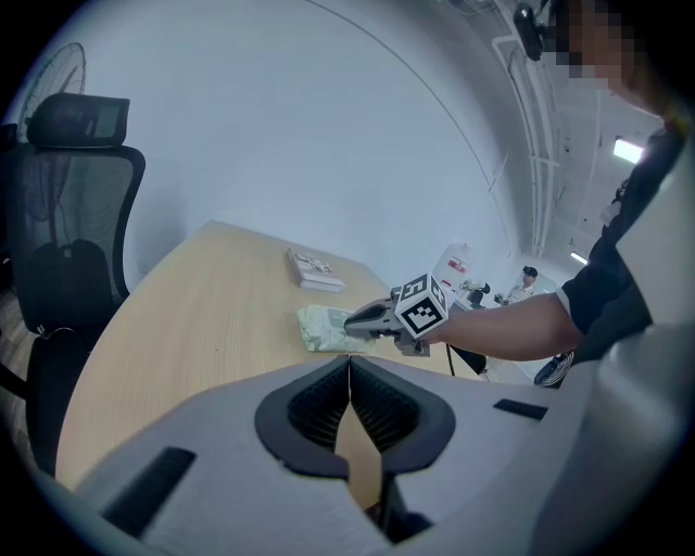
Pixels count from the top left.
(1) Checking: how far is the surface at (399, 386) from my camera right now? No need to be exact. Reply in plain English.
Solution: The camera is separated from the surface at (399, 386) by 6 centimeters.
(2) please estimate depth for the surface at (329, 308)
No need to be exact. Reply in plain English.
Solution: The camera sees the surface at (329, 308) at a depth of 37 centimeters.
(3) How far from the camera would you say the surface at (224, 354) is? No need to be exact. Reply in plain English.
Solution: The surface at (224, 354) lies at roughly 22 centimeters from the camera.
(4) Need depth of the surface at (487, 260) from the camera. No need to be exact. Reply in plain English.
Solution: The distance between the lens and the surface at (487, 260) is 225 centimeters.
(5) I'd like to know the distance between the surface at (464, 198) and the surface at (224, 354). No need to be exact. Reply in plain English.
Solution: The real-world distance between the surface at (464, 198) and the surface at (224, 354) is approximately 200 centimeters.
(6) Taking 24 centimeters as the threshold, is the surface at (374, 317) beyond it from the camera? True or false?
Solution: true
